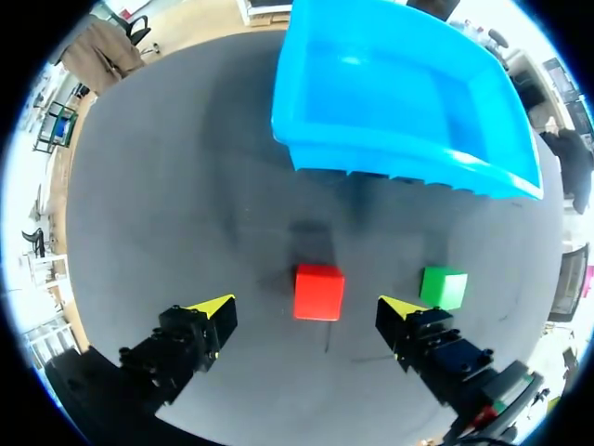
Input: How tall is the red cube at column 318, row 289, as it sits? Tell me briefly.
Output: It's 0.027 metres tall.
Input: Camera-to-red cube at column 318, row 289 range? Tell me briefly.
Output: 0.112 metres or so.
